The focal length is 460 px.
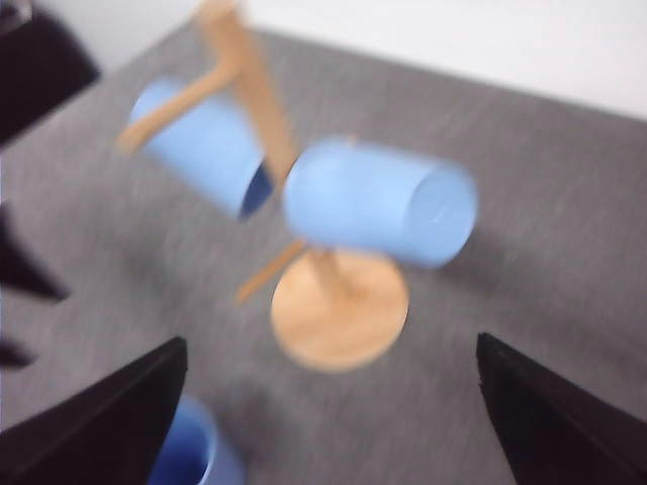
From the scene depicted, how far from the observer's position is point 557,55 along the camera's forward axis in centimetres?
60.5

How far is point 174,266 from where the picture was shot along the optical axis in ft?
1.882

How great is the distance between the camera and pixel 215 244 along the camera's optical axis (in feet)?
1.917

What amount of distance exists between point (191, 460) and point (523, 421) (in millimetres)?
377

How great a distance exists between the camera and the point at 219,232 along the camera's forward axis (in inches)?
23.44

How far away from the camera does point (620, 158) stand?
0.558 m

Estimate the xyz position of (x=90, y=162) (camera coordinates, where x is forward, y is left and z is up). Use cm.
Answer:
(73.2, 38.5, 12.6)

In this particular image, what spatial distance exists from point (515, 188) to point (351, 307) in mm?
253

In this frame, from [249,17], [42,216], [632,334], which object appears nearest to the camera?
[632,334]

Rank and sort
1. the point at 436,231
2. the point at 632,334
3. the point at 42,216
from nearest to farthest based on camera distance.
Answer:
the point at 436,231, the point at 632,334, the point at 42,216

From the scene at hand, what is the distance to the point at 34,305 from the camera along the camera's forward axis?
22.58 inches

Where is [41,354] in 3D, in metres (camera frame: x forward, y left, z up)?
(0.528, 0.334, -0.130)

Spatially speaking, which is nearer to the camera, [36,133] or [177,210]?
[177,210]

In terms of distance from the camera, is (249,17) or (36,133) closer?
(36,133)

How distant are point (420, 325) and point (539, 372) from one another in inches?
14.94

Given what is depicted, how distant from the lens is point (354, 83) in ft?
2.427

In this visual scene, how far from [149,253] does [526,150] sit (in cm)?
50.4

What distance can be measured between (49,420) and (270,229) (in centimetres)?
50.5

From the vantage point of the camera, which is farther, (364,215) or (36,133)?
(36,133)

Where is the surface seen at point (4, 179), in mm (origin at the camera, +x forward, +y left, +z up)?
(744, 532, 100)

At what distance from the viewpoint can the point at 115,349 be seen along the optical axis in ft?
1.696

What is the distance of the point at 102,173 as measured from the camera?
2.331 feet

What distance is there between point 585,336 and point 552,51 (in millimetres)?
382
